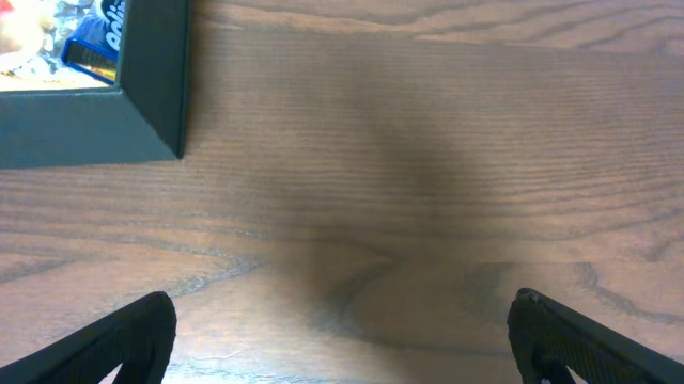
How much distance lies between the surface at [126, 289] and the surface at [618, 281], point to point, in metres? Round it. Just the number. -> 0.31
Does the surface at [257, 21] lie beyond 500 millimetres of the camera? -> No.
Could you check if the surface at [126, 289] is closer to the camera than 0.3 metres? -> Yes.
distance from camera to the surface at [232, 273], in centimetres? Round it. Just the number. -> 21
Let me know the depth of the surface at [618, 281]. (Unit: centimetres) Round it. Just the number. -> 23
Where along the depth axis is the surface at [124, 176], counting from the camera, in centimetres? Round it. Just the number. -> 22
